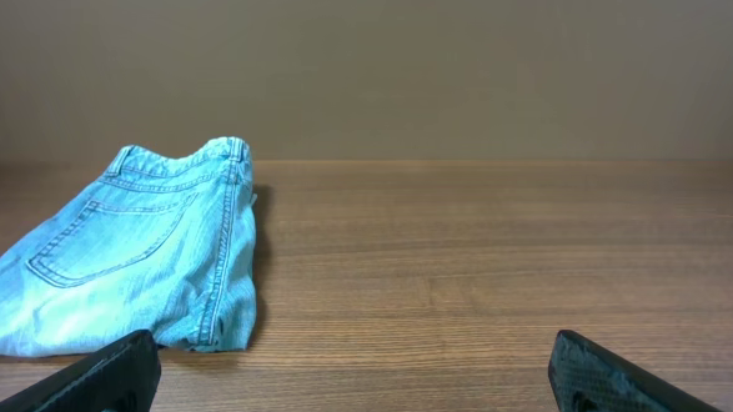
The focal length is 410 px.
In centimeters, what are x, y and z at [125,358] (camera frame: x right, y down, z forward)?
(-4.9, 3.1, 8.0)

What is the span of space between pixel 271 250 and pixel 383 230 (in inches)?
4.93

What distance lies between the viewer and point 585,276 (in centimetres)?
39.6

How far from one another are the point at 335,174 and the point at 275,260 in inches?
8.14

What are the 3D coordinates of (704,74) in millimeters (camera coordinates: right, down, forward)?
(481, -188, 582)

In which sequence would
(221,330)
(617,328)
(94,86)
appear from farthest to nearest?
(94,86) → (617,328) → (221,330)

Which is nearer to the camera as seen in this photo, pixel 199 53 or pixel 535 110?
pixel 199 53

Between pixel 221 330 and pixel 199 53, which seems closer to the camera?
pixel 221 330

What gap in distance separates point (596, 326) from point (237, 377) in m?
0.289

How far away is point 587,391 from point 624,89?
637 mm

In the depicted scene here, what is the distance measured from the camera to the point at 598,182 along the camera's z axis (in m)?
0.575

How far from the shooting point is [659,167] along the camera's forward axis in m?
0.627

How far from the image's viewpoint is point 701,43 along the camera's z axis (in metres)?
0.558

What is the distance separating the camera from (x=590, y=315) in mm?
351

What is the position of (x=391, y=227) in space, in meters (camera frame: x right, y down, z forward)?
(0.028, 0.025, 0.463)

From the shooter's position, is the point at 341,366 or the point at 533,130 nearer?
the point at 341,366

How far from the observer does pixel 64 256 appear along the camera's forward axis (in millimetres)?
360

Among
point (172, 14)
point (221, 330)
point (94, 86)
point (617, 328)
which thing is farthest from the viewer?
point (94, 86)

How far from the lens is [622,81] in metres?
0.582

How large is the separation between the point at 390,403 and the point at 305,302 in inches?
4.63

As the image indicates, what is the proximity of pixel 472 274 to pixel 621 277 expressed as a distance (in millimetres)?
145

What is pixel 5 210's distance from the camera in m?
0.474

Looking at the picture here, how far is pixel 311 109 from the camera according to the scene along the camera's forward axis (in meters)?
0.583
